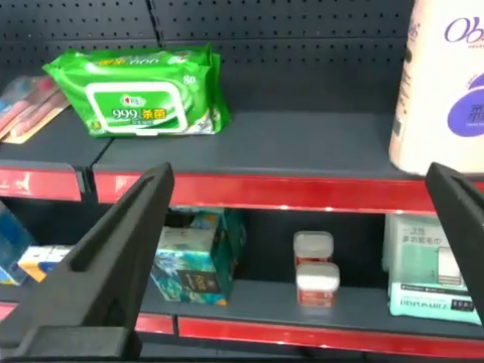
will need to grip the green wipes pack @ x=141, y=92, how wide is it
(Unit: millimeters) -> 107
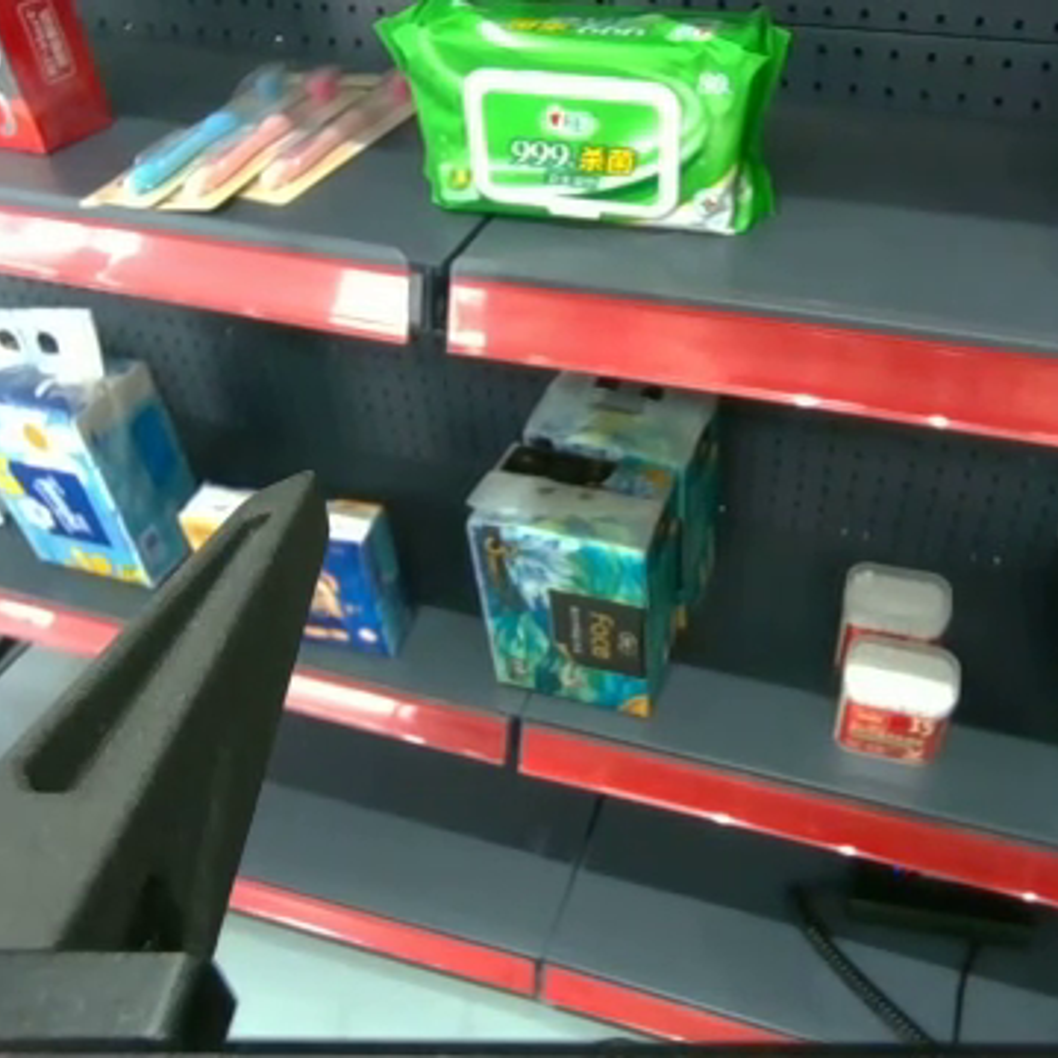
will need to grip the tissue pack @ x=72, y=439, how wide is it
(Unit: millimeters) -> 153
